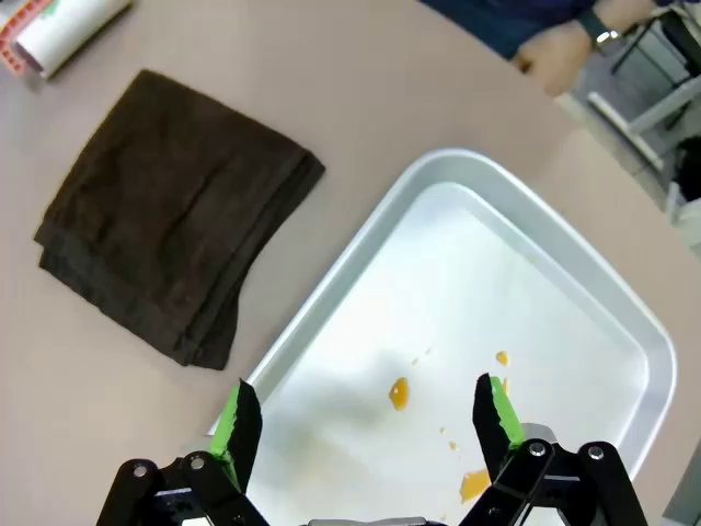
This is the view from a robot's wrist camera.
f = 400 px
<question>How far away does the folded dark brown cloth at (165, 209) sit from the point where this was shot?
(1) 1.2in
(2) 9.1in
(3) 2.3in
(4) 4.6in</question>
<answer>(2) 9.1in</answer>
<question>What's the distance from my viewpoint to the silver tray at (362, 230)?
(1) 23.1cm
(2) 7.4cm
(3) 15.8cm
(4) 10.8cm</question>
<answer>(1) 23.1cm</answer>
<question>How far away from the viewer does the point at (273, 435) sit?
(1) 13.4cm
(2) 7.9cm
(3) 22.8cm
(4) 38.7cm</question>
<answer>(3) 22.8cm</answer>
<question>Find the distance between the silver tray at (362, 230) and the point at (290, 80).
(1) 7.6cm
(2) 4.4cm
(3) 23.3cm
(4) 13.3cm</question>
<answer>(4) 13.3cm</answer>
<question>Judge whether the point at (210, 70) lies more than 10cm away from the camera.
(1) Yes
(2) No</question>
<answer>(1) Yes</answer>
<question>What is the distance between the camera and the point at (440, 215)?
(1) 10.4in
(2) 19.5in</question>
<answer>(1) 10.4in</answer>
